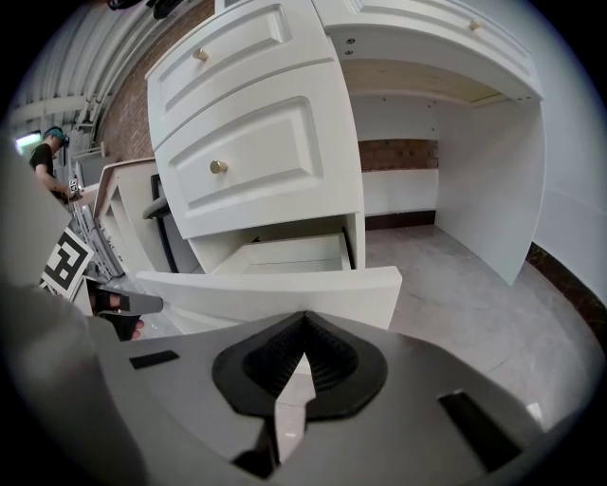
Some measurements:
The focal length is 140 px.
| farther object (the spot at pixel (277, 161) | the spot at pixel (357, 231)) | spot at pixel (357, 231) |
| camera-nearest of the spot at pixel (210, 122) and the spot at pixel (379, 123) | spot at pixel (210, 122) |
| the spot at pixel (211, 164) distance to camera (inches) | 6.7 |
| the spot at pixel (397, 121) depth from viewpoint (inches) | 20.7 |
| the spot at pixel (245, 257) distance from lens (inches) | 17.9 |
